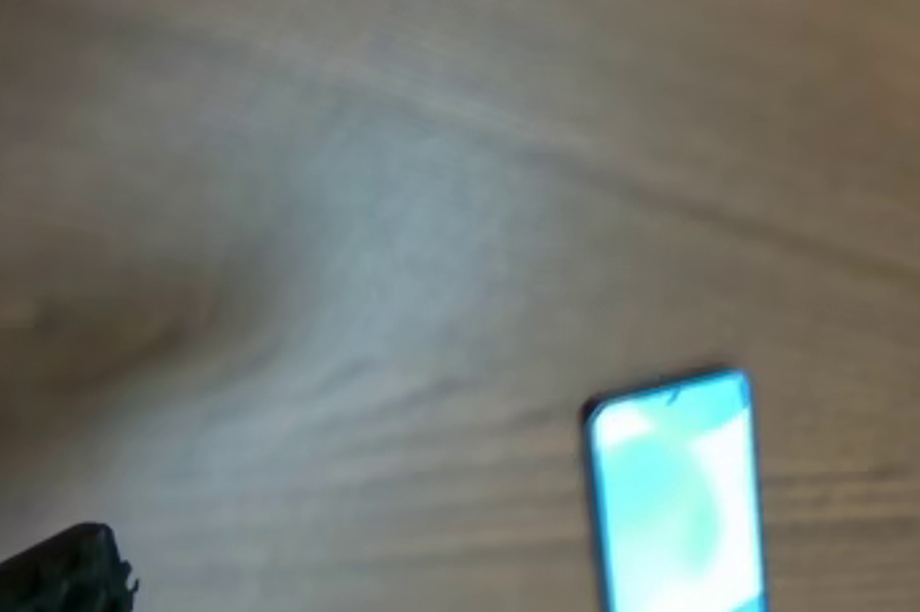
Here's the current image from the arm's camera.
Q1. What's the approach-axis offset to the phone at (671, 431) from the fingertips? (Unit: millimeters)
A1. 202 mm.

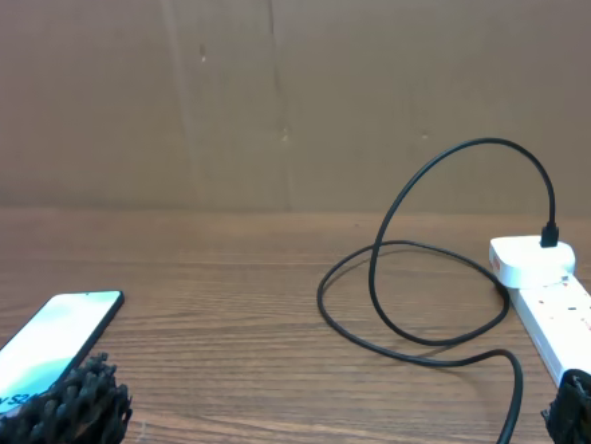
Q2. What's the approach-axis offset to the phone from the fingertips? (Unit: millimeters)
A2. 235 mm.

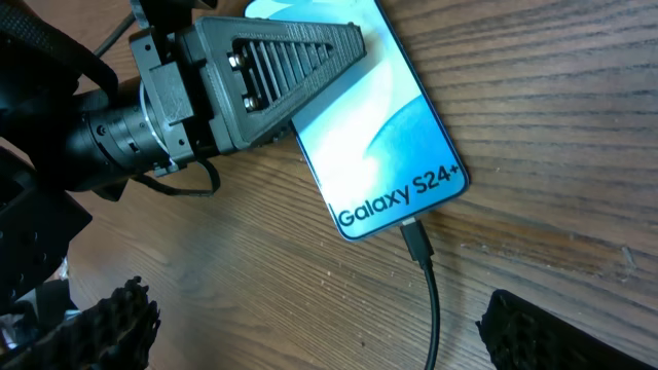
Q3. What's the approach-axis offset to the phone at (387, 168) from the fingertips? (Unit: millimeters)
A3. 106 mm.

